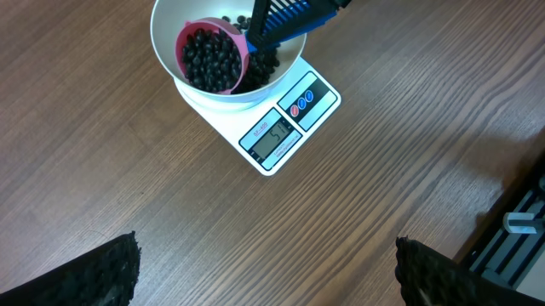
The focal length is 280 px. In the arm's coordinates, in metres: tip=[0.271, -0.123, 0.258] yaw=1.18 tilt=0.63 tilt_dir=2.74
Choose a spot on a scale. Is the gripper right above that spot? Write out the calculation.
Scale: pixel (267, 127)
Going straight down, the gripper lands at: (270, 215)
Offset right in the image ~ -0.004 m
Offset up in the image ~ 0.113 m
Image right, in the arm's axes = (cos(yaw), sin(yaw)) = (cos(1.18), sin(1.18)) = (0.381, 0.925)
Image up, in the arm's axes = (-sin(yaw), cos(yaw)) = (-0.925, 0.381)
Move = offset right * image right + offset up * image up = -0.004 * (0.381, 0.925) + 0.113 * (-0.925, 0.381) = (-0.106, 0.039) m
Goal = tip + move = (0.271, -0.123) + (-0.106, 0.039) = (0.165, -0.084) m
Length of the move = sqrt((-0.106)**2 + 0.039**2) = 0.113 m
Lined up (within 0.02 m)? 0.113 >= 0.02, so no
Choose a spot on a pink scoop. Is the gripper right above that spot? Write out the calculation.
Pink scoop: pixel (213, 24)
Going straight down, the gripper lands at: (270, 215)
Offset right in the image ~ -0.055 m
Offset up in the image ~ 0.181 m
Image right, in the arm's axes = (cos(yaw), sin(yaw)) = (cos(1.18), sin(1.18)) = (0.381, 0.925)
Image up, in the arm's axes = (-sin(yaw), cos(yaw)) = (-0.925, 0.381)
Move = offset right * image right + offset up * image up = -0.055 * (0.381, 0.925) + 0.181 * (-0.925, 0.381) = (-0.188, 0.018) m
Goal = tip + move = (0.271, -0.123) + (-0.188, 0.018) = (0.083, -0.105) m
Length of the move = sqrt((-0.188)**2 + 0.018**2) = 0.189 m
Lined up (within 0.02 m)? 0.189 >= 0.02, so no
